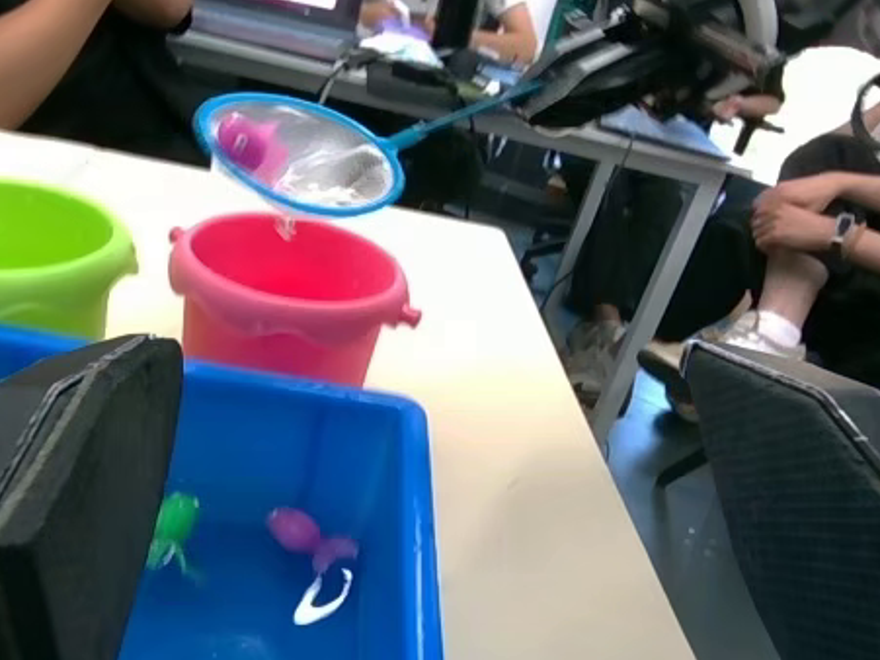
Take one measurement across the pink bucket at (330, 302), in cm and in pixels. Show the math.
Real span ≈ 11.4 cm
Opposite edges: (171, 276), (419, 317)
Apparent span = √((419 - 171)² + (317 - 276)²) = 251 px
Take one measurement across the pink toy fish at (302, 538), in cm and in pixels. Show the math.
Real span ≈ 3.3 cm
Opposite edges: (268, 519), (340, 559)
Apparent span = √((340 - 268)² + (559 - 519)²) = 82 px
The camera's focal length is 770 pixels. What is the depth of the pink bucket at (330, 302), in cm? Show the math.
Depth = focal length × real span / apparent span = 770 × 11.4 / 251 = 35.0 cm
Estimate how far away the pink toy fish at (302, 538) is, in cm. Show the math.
Depth = focal length × real span / apparent span = 770 × 3.3 / 82 = 31.0 cm
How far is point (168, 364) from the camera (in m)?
0.096
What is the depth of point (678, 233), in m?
1.327
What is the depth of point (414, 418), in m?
0.289
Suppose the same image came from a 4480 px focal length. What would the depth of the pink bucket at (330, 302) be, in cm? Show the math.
Depth = focal length × real span / apparent span = 4480 × 11.4 / 251 = 203.5 cm
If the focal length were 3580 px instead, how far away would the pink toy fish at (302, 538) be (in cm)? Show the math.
Depth = focal length × real span / apparent span = 3580 × 3.3 / 82 = 144.1 cm
